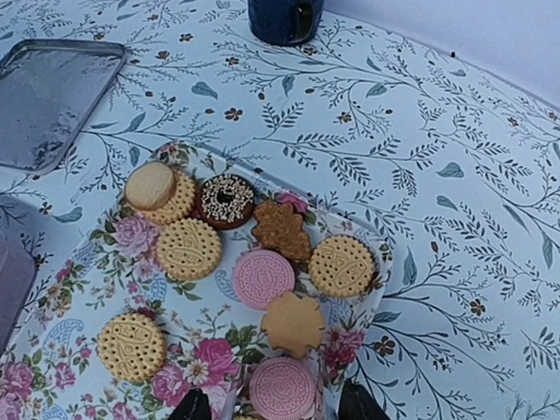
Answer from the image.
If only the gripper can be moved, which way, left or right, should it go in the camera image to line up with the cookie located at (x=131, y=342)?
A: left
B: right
A: left
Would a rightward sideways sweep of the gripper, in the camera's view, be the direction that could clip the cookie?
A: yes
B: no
B: no
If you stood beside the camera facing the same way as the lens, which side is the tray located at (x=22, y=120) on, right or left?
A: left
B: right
A: left
